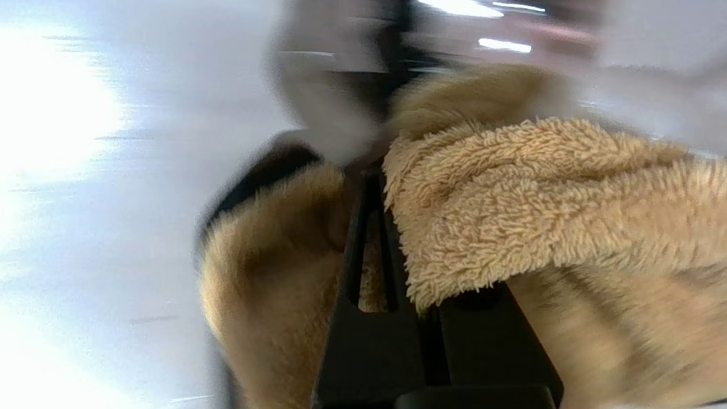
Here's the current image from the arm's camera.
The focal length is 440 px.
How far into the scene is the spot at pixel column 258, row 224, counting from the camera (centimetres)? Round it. 11 centimetres
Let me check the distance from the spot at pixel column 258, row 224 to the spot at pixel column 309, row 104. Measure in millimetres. 38 millimetres
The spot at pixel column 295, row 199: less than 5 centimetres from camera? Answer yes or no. no
